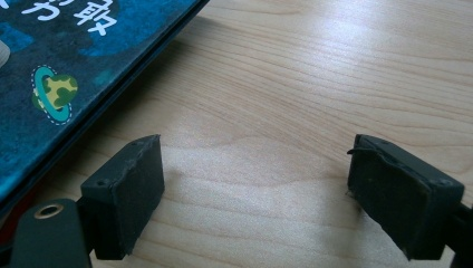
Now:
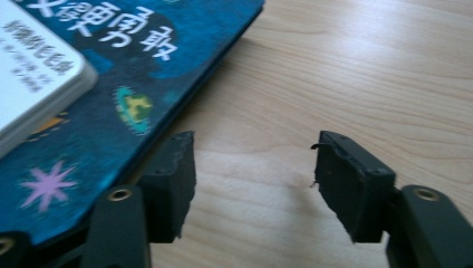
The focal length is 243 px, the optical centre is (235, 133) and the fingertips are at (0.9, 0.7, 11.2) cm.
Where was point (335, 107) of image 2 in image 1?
[310, 92]
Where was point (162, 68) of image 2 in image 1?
[96, 44]
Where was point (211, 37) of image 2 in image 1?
[160, 9]
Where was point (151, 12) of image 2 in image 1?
out of view
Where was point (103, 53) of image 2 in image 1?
[23, 27]
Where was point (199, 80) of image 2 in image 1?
[143, 59]
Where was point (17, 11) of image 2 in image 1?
out of view
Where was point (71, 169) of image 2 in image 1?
out of view
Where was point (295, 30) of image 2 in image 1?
[263, 10]
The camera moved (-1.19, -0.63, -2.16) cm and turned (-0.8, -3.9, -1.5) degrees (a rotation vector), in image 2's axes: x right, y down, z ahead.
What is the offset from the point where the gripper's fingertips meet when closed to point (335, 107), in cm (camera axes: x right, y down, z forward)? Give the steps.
Match in image 1: (310, 92)
Lens distortion: small
Corrected for the turn = (310, 92) rotated by (0.8, 3.9, 1.5) degrees = (330, 90)
Parallax in y = 90 - 107 = -17 px
Pixels from centre = 90 - 133 = -43 px
Depth = (focal length * move down - pixels from centre * move ahead) / parallax = (243 * (-0.63) - (-43) * (-2.16)) / (-17) = (-153.09 - 92.88) / (-17) = -245.97 / (-17) = 14.5 cm
Right of the camera = (x - centre x) * depth / focal length = (335 - 235) * 14.5 / 243 = 6.0 cm
Down from the camera = (y - centre y) * depth / focal length = (107 - 133) * 14.5 / 243 = -1.6 cm
Offset = (right, down, depth) - fingertips = (6.0, -1.6, 14.5) - (0.9, 0.7, 11.2) = (5.1, -2.3, 3.3) cm
Between the fingers? no
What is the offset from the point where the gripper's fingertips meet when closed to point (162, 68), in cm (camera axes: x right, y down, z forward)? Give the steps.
Match in image 1: (96, 44)
Lens distortion: small
Corrected for the turn = (96, 44) rotated by (0.8, 3.9, 1.5) degrees = (119, 40)
Parallax in x = 119 - 162 = -43 px
Pixels from centre = 119 - 235 = -116 px
Depth = (focal length * move right - pixels from centre * move ahead) / parallax = (243 * (-1.19) - (-116) * (-2.16)) / (-43) = (-289.17 - 250.56) / (-43) = -539.73 / (-43) = 12.6 cm
Right of the camera = (x - centre x) * depth / focal length = (162 - 235) * 12.6 / 243 = -3.8 cm
Down from the camera = (y - centre y) * depth / focal length = (68 - 133) * 12.6 / 243 = -3.4 cm
Offset = (right, down, depth) - fingertips = (-3.8, -3.4, 12.6) - (0.9, 0.7, 11.2) = (-4.7, -4.1, 1.4) cm
Between the fingers? no
